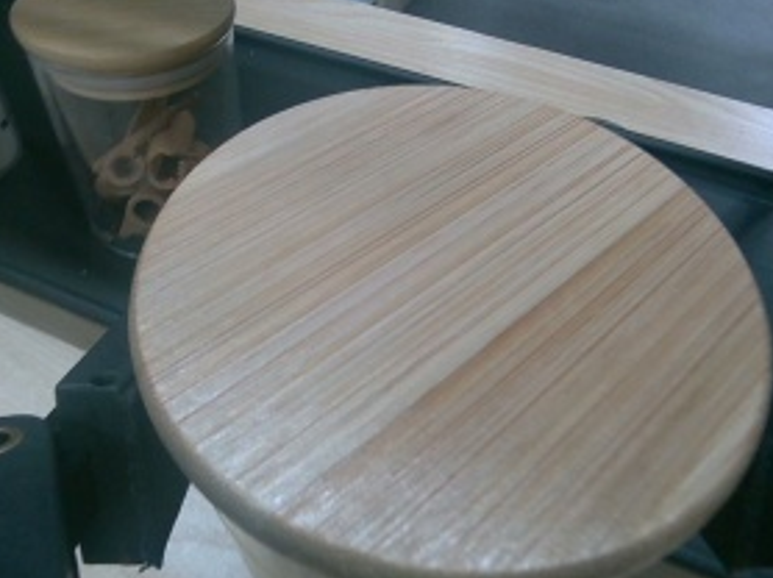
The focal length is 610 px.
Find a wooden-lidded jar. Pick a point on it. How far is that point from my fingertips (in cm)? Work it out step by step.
Where the fingertips would meet: pixel (408, 305), depth ~ 11.2 cm
Wooden-lidded jar: pixel (451, 340), depth ~ 7.0 cm
Ahead = object depth - fingertip depth = 7.0 - 11.2 = -4.2 cm
Right of the fingertips ~ 0.2 cm
Down from the fingertips ~ 0.2 cm
Straight-line distance = sqrt(ahead**2 + right**2 + down**2) = sqrt((-4.2)**2 + 0.2**2 + 0.2**2) = 4.2 cm
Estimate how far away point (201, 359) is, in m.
0.07
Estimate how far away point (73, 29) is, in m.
0.17
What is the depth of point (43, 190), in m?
0.24
